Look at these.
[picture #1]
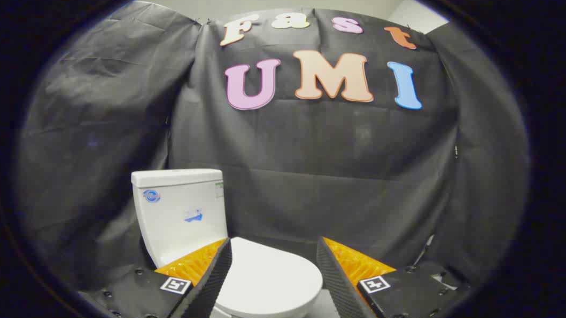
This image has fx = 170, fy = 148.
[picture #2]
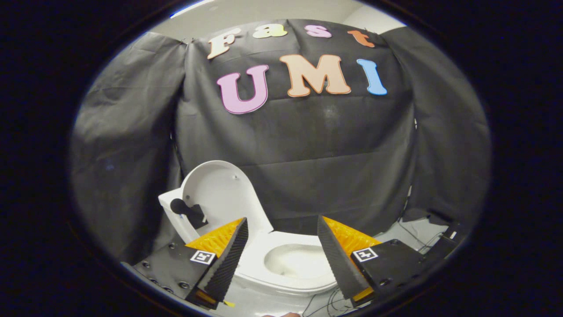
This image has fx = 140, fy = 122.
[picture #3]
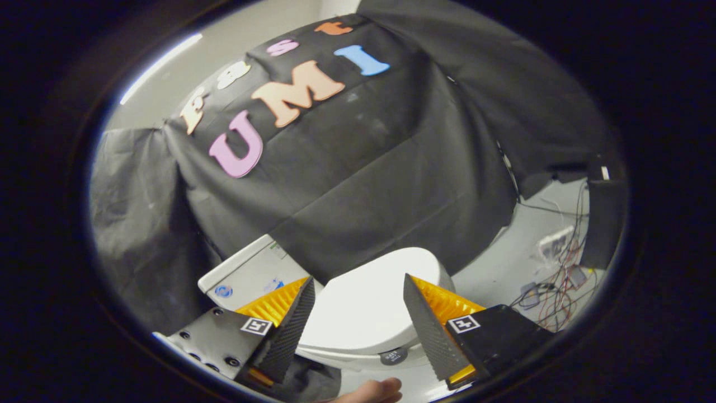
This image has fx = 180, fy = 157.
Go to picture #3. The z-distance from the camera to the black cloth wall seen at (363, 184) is 75.2 centimeters.
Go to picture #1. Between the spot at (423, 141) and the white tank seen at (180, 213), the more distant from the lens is the spot at (423, 141).
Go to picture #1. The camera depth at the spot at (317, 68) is 69.9 centimeters.
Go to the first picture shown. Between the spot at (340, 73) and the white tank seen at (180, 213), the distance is 90.4 centimeters.
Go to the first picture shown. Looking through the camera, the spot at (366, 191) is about 71.8 centimeters away.
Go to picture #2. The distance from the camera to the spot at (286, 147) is 73.8 centimeters.
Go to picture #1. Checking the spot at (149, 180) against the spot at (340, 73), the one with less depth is the spot at (149, 180).
